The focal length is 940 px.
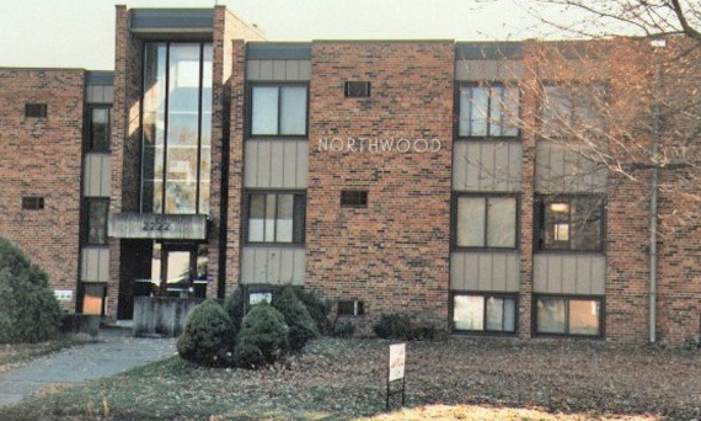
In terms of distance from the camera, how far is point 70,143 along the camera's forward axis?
85.4 feet

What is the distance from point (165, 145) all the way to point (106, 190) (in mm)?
2082

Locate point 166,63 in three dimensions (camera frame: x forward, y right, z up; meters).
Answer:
(25.94, -5.10, 4.08)

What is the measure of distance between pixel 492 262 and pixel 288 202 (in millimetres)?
5433

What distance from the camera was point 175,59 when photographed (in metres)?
25.9

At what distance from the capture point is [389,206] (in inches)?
928

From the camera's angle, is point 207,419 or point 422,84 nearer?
point 207,419

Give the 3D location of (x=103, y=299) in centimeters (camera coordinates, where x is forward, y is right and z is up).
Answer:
(2599, -685, -248)

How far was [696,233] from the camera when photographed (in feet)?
73.7

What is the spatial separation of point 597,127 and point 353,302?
1186 centimetres

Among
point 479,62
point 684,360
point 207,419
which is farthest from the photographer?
point 479,62

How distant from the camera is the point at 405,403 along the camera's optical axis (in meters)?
12.8

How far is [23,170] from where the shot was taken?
26.0 metres

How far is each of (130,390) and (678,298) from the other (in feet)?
46.9

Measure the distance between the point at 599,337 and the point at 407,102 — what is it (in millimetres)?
7490

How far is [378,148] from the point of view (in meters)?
23.6

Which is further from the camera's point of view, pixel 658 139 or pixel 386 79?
pixel 386 79

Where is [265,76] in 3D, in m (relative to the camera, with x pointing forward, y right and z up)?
(24.11, -2.20, 3.44)

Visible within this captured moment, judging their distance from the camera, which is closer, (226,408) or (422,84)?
(226,408)

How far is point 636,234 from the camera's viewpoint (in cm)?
2272

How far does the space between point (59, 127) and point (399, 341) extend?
11374 mm

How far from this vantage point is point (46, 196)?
85.4 feet

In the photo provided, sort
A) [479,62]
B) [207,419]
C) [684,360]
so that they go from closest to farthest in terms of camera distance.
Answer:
[207,419], [684,360], [479,62]
